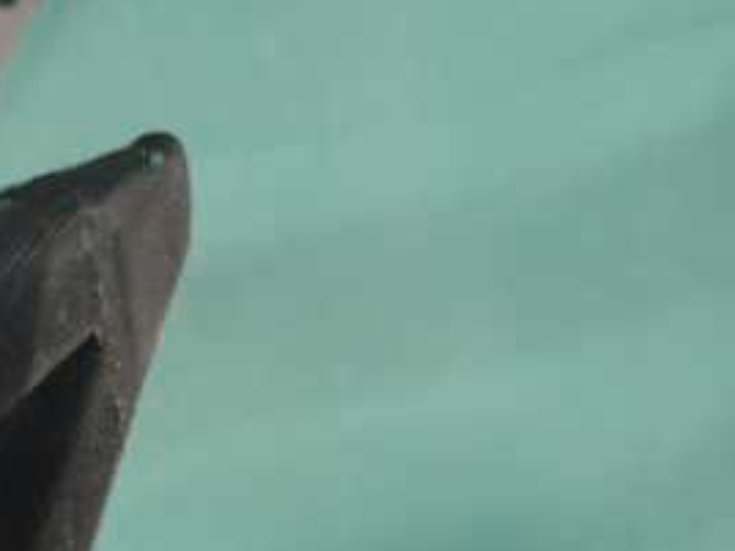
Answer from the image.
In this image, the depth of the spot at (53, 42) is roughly forty-one centimetres.
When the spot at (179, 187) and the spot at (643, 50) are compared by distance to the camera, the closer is the spot at (179, 187).
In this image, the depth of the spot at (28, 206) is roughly fourteen centimetres.
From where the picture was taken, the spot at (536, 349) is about forty-eight centimetres away.
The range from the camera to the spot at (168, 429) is forty-eight centimetres.
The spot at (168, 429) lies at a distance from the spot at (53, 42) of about twelve centimetres.
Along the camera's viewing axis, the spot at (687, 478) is fifty-one centimetres out.
